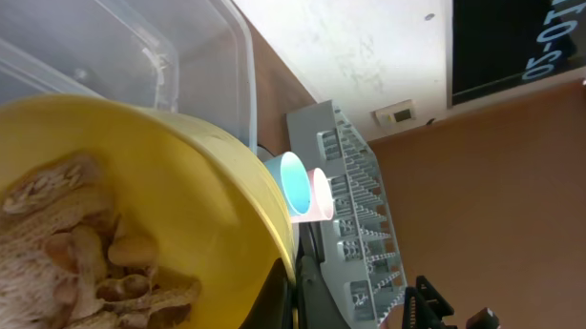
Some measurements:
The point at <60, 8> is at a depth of 25.0 cm.
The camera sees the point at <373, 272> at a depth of 87.8 cm.
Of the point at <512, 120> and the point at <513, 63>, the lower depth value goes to the point at <513, 63>.
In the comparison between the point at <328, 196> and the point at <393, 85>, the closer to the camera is the point at <328, 196>.
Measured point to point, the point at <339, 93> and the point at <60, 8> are 73.3 cm apart.
